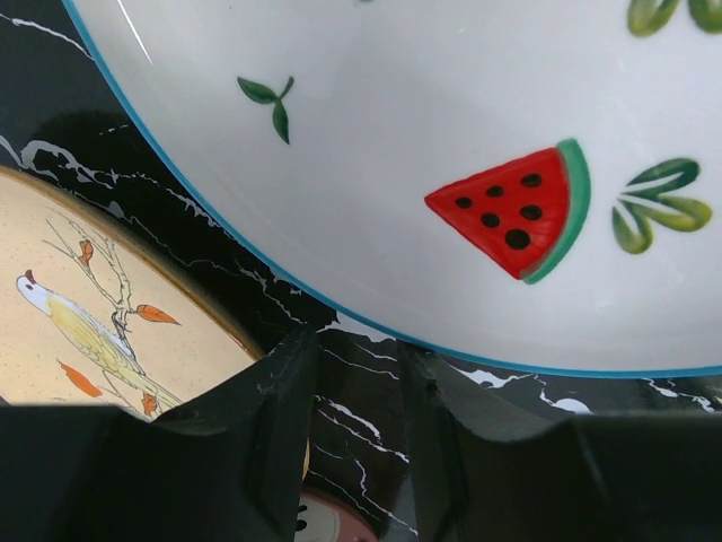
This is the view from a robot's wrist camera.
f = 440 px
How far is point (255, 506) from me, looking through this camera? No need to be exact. The depth is 7 cm.
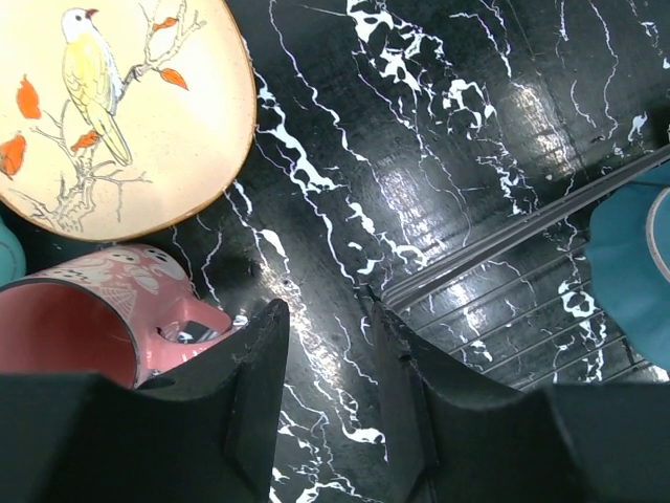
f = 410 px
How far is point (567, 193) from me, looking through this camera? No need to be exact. The depth is 33 cm.
